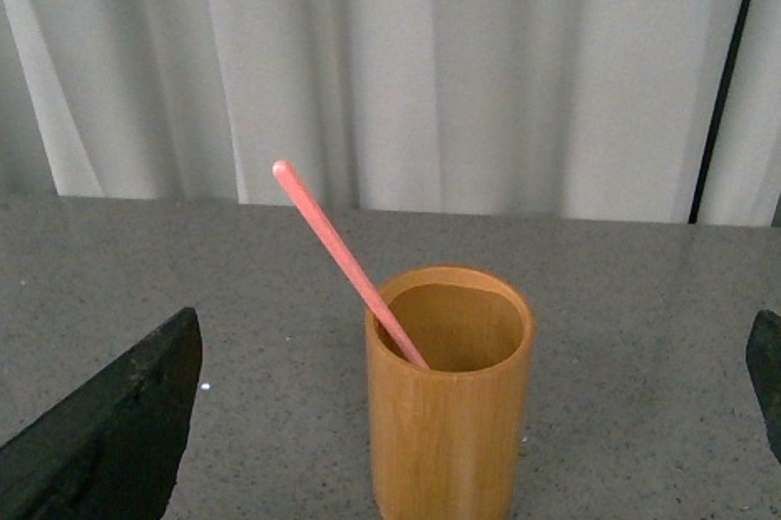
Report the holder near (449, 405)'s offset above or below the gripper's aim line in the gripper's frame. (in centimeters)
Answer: down: 16.7 centimeters
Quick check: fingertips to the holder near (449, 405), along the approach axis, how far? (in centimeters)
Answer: 13.2 centimeters
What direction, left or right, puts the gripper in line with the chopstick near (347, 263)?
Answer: left
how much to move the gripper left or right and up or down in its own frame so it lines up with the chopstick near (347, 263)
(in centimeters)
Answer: left: 3.7 centimeters and down: 11.8 centimeters
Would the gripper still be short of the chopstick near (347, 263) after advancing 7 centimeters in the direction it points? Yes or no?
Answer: yes
